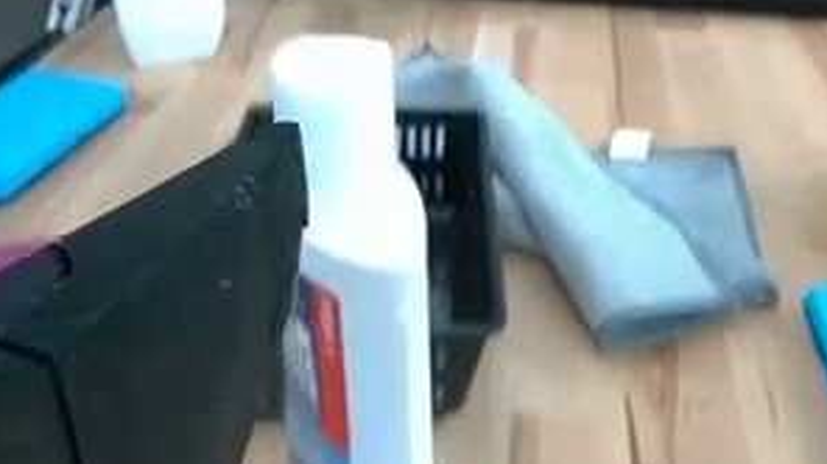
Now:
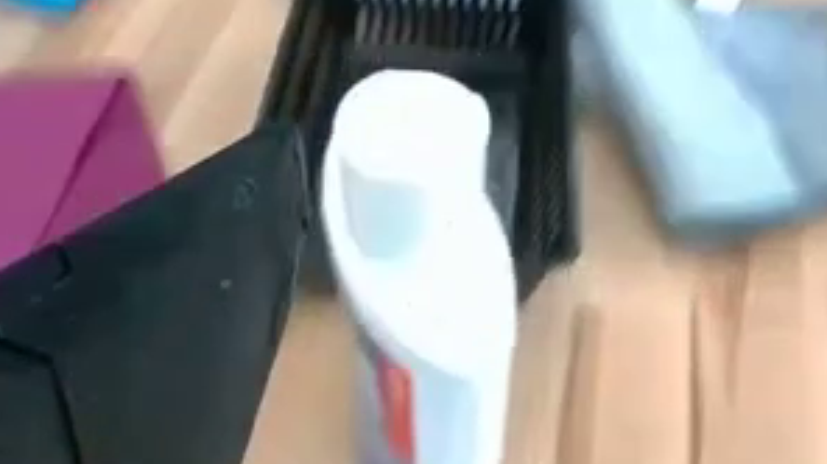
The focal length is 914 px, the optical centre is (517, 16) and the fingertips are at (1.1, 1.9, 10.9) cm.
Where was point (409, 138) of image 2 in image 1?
[339, 78]
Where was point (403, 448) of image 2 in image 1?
[336, 418]
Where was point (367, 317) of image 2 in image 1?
[302, 249]
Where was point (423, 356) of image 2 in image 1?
[350, 261]
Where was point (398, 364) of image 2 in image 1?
[325, 289]
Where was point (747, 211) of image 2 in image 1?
[672, 306]
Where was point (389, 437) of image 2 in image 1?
[323, 413]
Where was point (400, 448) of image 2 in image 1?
[334, 421]
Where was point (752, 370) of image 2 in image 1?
[690, 451]
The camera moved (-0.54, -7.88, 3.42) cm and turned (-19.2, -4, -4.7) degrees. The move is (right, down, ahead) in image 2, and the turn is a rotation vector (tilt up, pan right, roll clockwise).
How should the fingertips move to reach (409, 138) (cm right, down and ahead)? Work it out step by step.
In image 1: (339, 78)
Lens distortion: small
With the camera's turn undone = (339, 78) rotated by (19.2, 4, 4.7) degrees = (408, -246)
Shift in y = -246 - 138 = -384 px
Pixels from centre = -246 - 16 = -262 px
Depth = (focal length * move down - pixels from centre * move ahead) / shift = (914 * (-7.88) - (-262) * 3.42) / (-384) = (-7202.32 - (-896.04)) / (-384) = -6306.28 / (-384) = 16.4 cm
Right of the camera = (x - centre x) * depth / focal length = (409 - 517) * 16.4 / 914 = -1.9 cm
Down from the camera = (y - centre y) * depth / focal length = (138 - 16) * 16.4 / 914 = 2.2 cm
From the fingertips = (right, down, depth) - fingertips = (-1.9, 2.2, 16.4) - (1.1, 1.9, 10.9) = (-3.0, 0.3, 5.5) cm
If I closed now, would that point be between the fingertips? no
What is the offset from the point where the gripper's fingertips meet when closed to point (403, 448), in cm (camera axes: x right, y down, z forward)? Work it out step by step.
In image 1: (336, 418)
Lens distortion: small
With the camera's turn undone = (336, 418) rotated by (19.2, 4, 4.7) degrees = (396, 75)
Shift in y = 75 - 448 = -373 px
Pixels from centre = 75 - 16 = 59 px
Depth = (focal length * move down - pixels from centre * move ahead) / shift = (914 * (-7.88) - 59 * 3.42) / (-373) = (-7202.32 - 201.78) / (-373) = -7404.1 / (-373) = 19.9 cm
Right of the camera = (x - centre x) * depth / focal length = (403 - 517) * 19.9 / 914 = -2.5 cm
Down from the camera = (y - centre y) * depth / focal length = (448 - 16) * 19.9 / 914 = 9.4 cm
From the fingertips = (right, down, depth) - fingertips = (-2.5, 9.4, 19.9) - (1.1, 1.9, 10.9) = (-3.6, 7.5, 9.0) cm
If I closed now, would that point be between the fingertips? no
